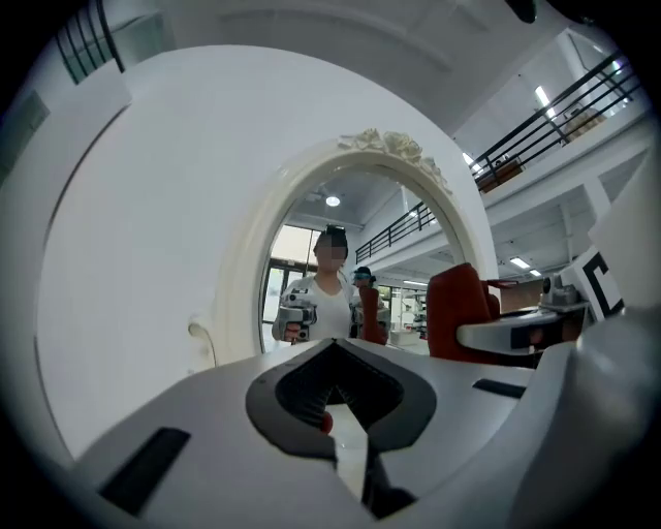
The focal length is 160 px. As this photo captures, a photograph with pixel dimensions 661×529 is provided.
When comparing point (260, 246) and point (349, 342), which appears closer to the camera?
point (349, 342)

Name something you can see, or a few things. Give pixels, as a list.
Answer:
- mirror (403, 269)

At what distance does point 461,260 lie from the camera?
0.33m

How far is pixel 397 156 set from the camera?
0.958 ft

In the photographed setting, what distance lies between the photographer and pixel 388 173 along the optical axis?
33.4 cm

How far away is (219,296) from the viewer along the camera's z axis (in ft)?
0.53

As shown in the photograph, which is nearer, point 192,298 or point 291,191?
point 192,298

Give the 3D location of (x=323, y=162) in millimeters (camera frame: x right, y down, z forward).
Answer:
(-15, -171, 239)

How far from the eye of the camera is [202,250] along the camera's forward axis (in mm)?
174

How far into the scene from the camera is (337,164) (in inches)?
10.51

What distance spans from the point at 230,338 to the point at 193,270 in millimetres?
102

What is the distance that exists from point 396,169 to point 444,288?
0.31m

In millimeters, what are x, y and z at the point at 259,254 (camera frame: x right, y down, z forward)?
(-90, -10, 183)

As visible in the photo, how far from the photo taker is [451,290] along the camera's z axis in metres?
0.13

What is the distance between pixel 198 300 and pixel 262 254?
0.335 ft

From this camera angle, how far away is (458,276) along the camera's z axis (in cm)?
13.0

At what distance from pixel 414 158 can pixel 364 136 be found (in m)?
0.13

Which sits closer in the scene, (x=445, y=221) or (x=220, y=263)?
(x=220, y=263)
